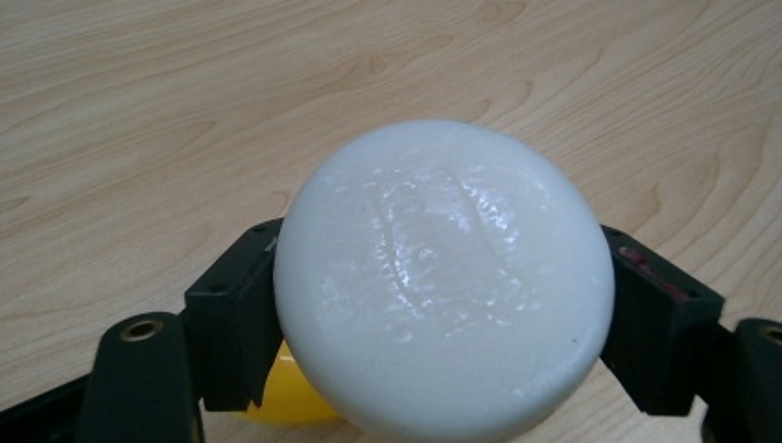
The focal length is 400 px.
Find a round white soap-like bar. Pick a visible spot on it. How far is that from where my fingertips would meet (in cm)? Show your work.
Where the fingertips would meet: at (425, 248), depth ≈ 11.4 cm
Round white soap-like bar: at (443, 272), depth ≈ 6.9 cm
Forward = object depth - fingertip depth = 6.9 - 11.4 = -4.5 cm
Right of the fingertips ≈ -0.1 cm
Down from the fingertips ≈ 0.1 cm
Straight-line distance = √(forward² + right² + down²) = √((-4.5)² + (-0.1)² + 0.1²) = 4.5 cm
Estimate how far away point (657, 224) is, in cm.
21.6
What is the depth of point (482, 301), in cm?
6.8
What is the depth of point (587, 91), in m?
0.25
